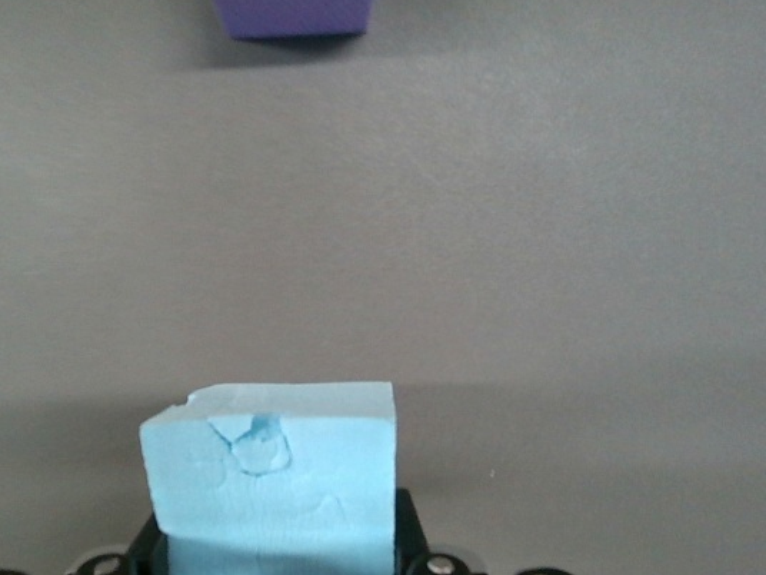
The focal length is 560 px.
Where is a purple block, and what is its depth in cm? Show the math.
Location: (256, 10)
Endpoints: (219, 10), (369, 10)
Size in pixels = 369 - 219 = 150 px
True size ≈ 6.0 cm
Depth = focal length × true size / size in pixels = 560 × 6.0 / 150 = 22.4 cm
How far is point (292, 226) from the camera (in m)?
0.251
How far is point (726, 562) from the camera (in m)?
0.263
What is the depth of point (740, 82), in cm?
24.1
